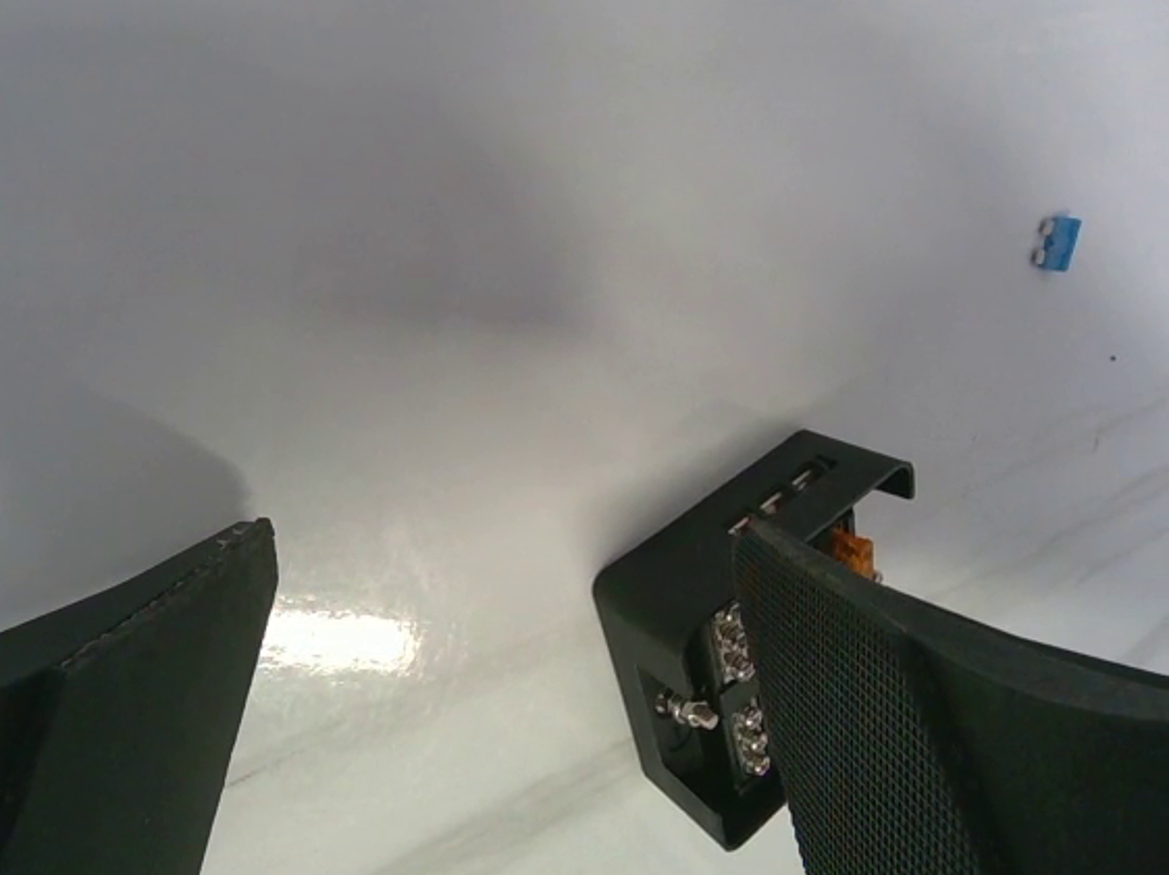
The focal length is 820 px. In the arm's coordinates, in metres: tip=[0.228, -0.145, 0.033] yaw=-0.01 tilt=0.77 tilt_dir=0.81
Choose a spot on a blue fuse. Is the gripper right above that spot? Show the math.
Blue fuse: at (1059, 231)
Spot straight below the gripper: (405, 483)
Offset right in the image ~ 0.255 m
Offset up in the image ~ 0.039 m
Image right, in the arm's axes = (cos(yaw), sin(yaw)) = (cos(-0.01), sin(-0.01)) = (1.000, -0.010)
Image up, in the arm's axes = (-sin(yaw), cos(yaw)) = (0.010, 1.000)
Move = offset right * image right + offset up * image up = 0.255 * (1.000, -0.010) + 0.039 * (0.010, 1.000) = (0.255, 0.036) m
Target = tip + move = (0.228, -0.145) + (0.255, 0.036) = (0.483, -0.109) m
Length of the move = sqrt(0.255**2 + 0.036**2) = 0.258 m
Lined up (within 0.02 m)? 0.258 >= 0.02, so no
